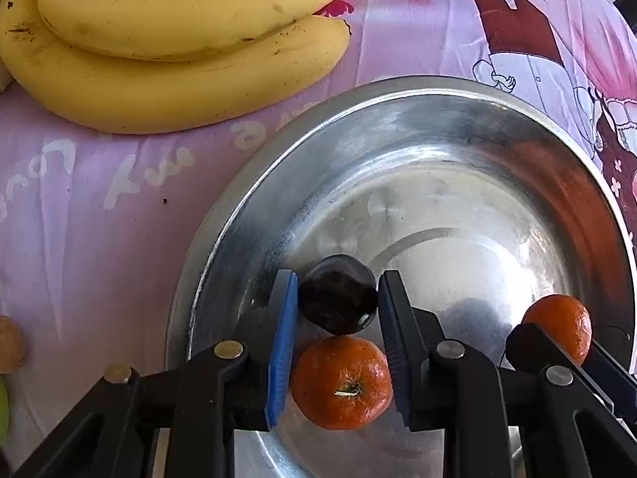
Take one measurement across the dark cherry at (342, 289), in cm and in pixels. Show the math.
True size ≈ 2.7 cm
Opposite edges: (320, 327), (359, 261)
Size in the image = sqrt((359 - 320)^2 + (327 - 261)^2) = 77 px
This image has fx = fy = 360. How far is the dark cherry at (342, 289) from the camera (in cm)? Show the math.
Depth = focal length * true size / size in the image = 360 * 2.7 / 77 = 12.6 cm
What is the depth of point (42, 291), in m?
0.115
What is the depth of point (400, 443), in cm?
13.4
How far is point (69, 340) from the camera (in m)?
0.113
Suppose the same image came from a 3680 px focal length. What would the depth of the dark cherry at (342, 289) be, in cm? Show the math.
Depth = focal length * true size / size in the image = 3680 * 2.7 / 77 = 129.0 cm
